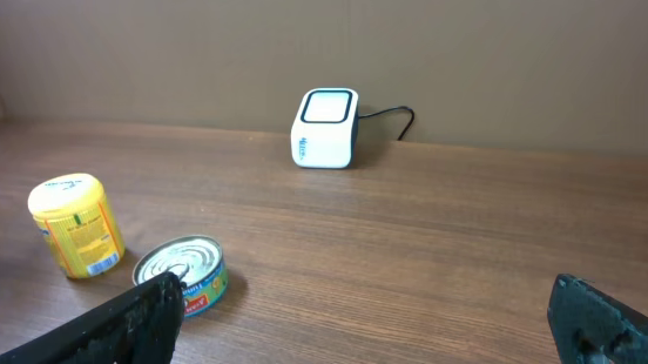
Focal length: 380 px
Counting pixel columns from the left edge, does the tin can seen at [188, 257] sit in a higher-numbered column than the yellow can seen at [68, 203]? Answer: yes
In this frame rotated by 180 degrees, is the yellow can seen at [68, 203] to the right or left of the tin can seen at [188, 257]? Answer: right
